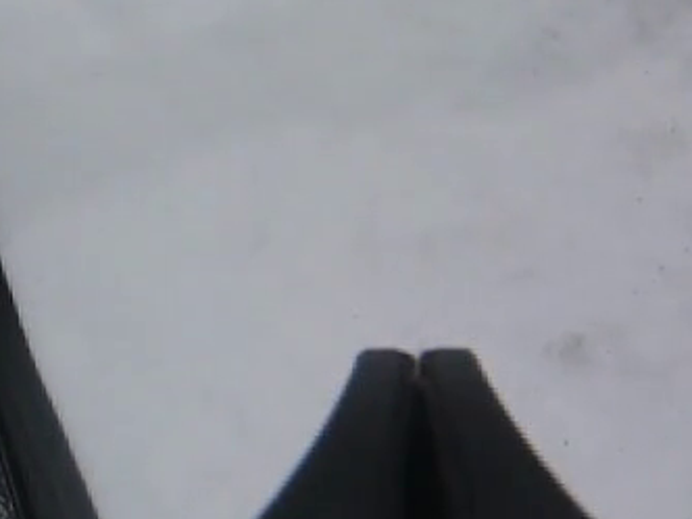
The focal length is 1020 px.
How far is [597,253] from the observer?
10.88 inches

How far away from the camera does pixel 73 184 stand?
1.003 feet

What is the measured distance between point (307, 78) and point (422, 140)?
43 millimetres

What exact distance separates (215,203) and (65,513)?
0.090 m

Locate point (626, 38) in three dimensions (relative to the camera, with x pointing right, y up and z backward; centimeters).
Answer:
(8.7, 6.8, -30.7)

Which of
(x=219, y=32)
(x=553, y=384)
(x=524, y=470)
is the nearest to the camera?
(x=524, y=470)

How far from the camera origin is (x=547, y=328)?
0.269 meters

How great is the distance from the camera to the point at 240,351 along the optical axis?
276 mm

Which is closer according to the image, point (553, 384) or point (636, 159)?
point (553, 384)

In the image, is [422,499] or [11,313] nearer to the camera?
[422,499]

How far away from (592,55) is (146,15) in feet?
0.473

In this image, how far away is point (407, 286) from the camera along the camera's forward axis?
0.279 meters

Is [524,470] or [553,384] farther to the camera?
[553,384]

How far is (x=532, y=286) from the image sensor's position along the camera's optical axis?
27.4 centimetres

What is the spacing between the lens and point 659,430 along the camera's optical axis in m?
0.254

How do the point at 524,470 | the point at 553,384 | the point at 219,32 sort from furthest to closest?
1. the point at 219,32
2. the point at 553,384
3. the point at 524,470

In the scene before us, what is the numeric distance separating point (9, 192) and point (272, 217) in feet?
0.258

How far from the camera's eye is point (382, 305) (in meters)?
0.277

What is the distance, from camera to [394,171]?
29.5 centimetres

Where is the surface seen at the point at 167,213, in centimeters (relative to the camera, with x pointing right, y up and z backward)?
(-5.1, 1.3, -29.8)

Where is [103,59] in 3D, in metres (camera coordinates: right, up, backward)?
(-0.077, 0.064, -0.326)

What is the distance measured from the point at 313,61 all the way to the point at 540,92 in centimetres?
7.1
